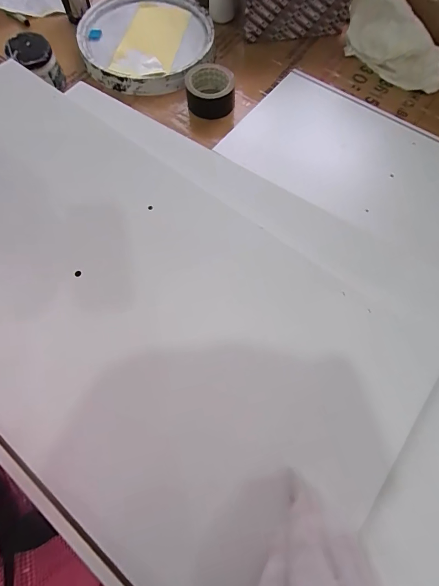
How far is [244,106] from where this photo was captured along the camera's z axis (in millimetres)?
647

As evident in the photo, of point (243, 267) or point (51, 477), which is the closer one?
point (51, 477)

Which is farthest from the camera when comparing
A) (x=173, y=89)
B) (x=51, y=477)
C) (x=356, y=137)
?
(x=173, y=89)

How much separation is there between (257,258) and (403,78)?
63.8 centimetres

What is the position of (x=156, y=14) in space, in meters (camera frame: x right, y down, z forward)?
(-0.135, -0.608, 0.686)

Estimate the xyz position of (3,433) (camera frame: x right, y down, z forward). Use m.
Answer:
(-0.161, 0.105, 0.258)

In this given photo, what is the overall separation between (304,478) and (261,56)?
812 millimetres

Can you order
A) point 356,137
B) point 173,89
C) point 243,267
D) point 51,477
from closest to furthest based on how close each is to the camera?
point 51,477, point 243,267, point 356,137, point 173,89

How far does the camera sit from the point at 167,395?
27.5 centimetres

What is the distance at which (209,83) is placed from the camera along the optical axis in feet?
2.10

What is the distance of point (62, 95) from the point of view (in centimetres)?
39.3

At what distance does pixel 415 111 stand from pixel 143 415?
30.35 inches

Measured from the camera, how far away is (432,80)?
2.060ft

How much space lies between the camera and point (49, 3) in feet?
2.34

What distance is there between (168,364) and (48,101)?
35.3 centimetres

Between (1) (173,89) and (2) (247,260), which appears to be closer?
(2) (247,260)

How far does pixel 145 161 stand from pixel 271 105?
39.4 cm

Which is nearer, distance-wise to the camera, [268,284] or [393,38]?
[268,284]

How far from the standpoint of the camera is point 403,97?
645mm

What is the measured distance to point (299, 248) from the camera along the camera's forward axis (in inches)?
12.67

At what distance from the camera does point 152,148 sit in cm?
35.9

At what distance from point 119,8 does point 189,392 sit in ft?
2.71

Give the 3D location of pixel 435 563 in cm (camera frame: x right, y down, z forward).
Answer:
(15.4, 19.2, 23.4)
